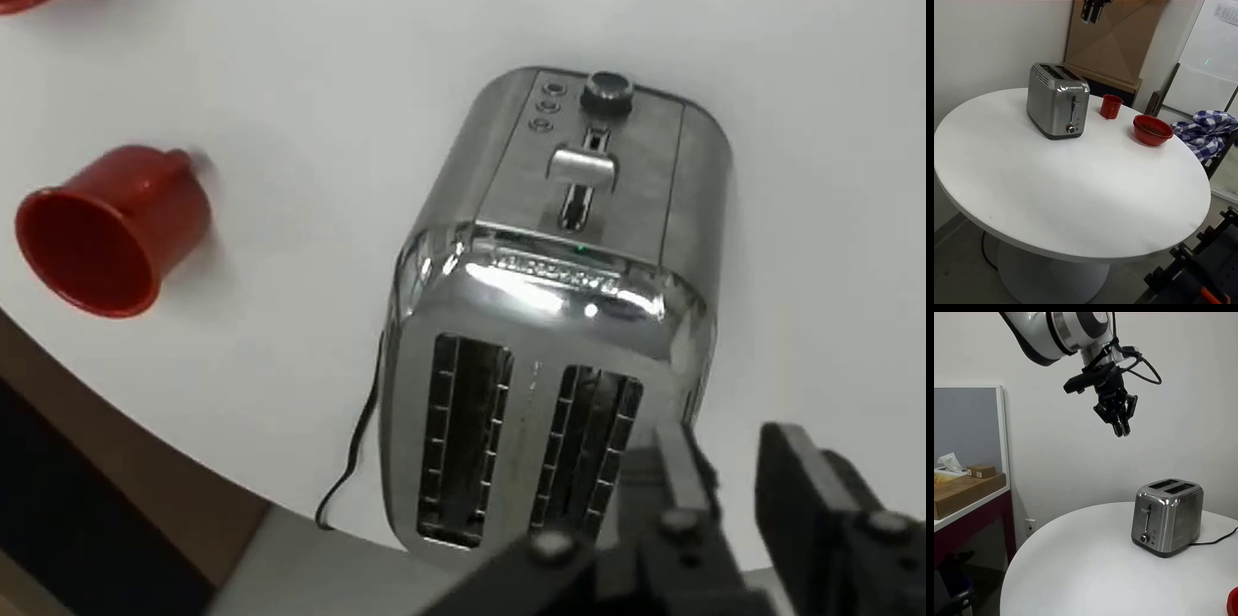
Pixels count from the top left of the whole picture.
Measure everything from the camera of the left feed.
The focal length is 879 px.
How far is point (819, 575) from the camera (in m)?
0.144
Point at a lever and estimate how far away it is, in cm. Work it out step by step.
Location: (581, 169)
Edge pixels: (548, 161), (614, 174)
Apparent size = √((614 − 548)² + (174 − 161)²) = 67 px
Actual size ≈ 3.0 cm
Distance = focal length × actual size ÷ apparent size = 879 × 3.0 ÷ 67 = 39.4 cm
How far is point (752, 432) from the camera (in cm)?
62.5
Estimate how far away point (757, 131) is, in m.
0.488
